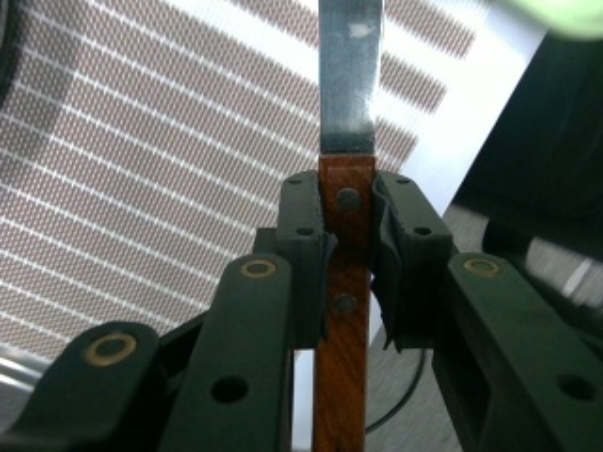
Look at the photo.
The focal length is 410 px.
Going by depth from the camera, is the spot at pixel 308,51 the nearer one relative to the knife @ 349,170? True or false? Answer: false
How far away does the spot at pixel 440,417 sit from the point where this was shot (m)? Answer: The depth is 0.800 metres.
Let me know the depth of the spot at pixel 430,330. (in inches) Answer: Close to 3.2 inches.
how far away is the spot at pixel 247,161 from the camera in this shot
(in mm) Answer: 161 millimetres or so.
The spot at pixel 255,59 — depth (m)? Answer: Depth: 0.153 metres.
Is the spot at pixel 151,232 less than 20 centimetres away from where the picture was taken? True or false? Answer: true
